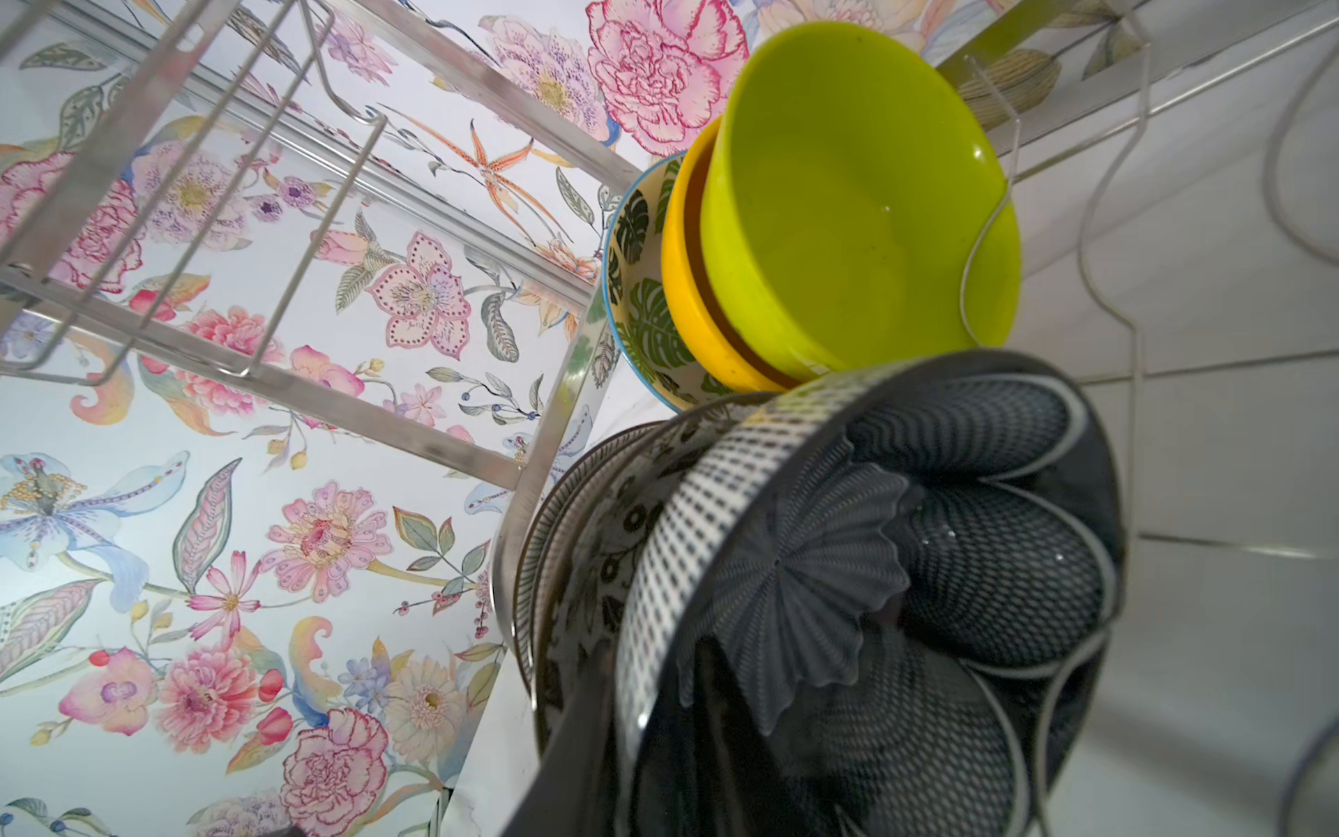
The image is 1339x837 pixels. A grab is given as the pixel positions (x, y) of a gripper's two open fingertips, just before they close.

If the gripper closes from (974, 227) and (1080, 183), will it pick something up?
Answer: No

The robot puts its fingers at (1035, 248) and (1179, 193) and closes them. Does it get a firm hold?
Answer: Yes

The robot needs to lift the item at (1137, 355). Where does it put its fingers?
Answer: [[1029, 257], [1177, 229]]

